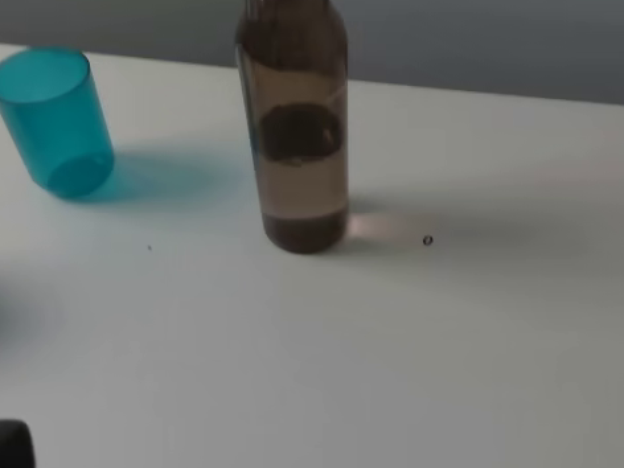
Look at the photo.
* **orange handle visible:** No
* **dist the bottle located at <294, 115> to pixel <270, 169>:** 4.7 cm
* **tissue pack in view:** No
